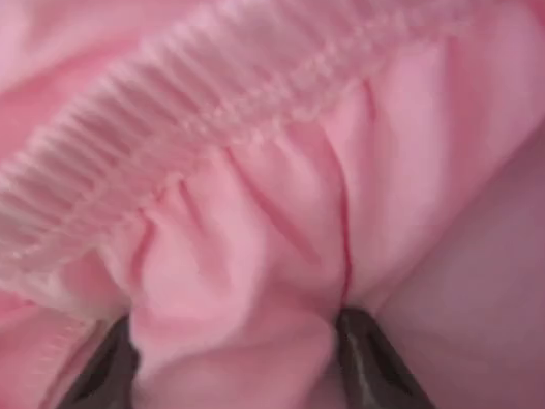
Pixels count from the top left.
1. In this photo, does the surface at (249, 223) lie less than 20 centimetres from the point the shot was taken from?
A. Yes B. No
A.
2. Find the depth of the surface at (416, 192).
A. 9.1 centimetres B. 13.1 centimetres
A.
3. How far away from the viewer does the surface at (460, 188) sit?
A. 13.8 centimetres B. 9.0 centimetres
B.
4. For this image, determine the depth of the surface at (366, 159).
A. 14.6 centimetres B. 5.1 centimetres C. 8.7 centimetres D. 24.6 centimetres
C.
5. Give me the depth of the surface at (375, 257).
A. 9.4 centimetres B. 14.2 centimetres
A.
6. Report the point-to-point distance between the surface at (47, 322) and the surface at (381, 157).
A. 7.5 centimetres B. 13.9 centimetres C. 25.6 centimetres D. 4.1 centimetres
A.
